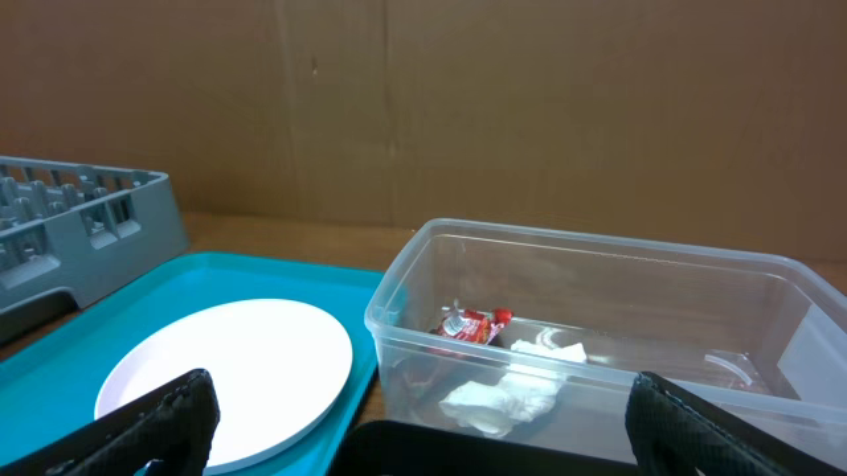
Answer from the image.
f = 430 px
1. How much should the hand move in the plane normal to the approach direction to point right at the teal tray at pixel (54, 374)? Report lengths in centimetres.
left 30.8cm, down 18.4cm
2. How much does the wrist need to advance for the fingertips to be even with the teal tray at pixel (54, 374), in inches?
about 8.0in
